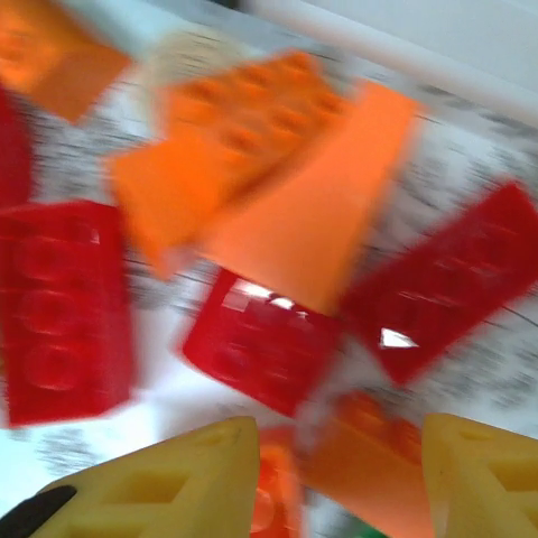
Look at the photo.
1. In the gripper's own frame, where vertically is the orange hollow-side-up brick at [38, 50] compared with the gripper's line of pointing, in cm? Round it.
Move 8 cm up.
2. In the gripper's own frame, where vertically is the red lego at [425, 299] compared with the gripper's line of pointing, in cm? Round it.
Move 1 cm up.
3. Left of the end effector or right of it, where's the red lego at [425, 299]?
Right for the red lego at [425, 299].
